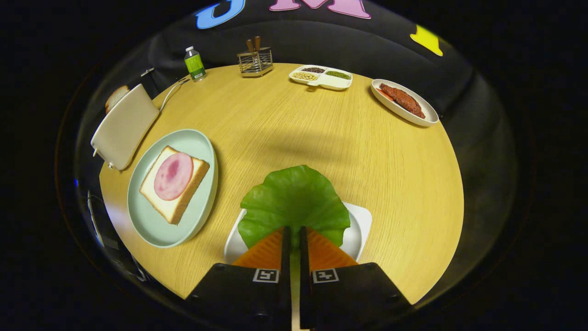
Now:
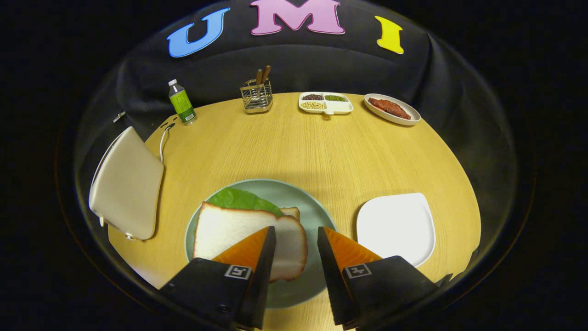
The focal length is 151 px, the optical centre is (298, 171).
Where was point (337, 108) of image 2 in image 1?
[329, 82]
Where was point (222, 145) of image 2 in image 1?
[202, 103]
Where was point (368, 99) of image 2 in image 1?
[379, 84]
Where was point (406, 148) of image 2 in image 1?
[392, 145]
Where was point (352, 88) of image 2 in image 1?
[372, 73]
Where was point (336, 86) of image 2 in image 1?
[354, 67]
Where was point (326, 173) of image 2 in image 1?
[257, 143]
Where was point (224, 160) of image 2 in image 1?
[195, 116]
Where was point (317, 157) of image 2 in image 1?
[261, 126]
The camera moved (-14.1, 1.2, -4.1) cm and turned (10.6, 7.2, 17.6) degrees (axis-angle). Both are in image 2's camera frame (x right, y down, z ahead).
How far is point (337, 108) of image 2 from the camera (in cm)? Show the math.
In image 1: (329, 82)
Lens distortion: too large to triangulate
Estimated depth: about 37.6 cm
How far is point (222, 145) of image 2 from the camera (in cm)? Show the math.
In image 1: (202, 103)
Lens distortion: too large to triangulate
Estimated depth: about 31.8 cm
